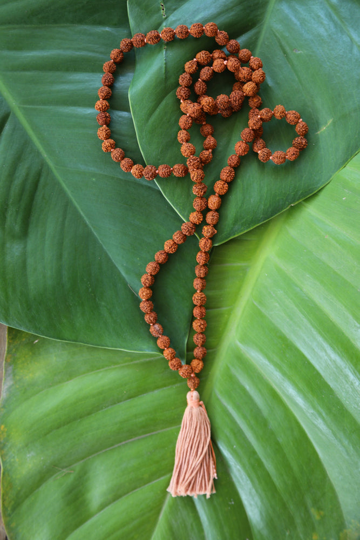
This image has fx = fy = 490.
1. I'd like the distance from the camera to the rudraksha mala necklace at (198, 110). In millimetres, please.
279 mm
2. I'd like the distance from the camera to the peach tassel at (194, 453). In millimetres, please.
293 mm
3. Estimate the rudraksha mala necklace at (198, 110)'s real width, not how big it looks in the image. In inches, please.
4.4 in
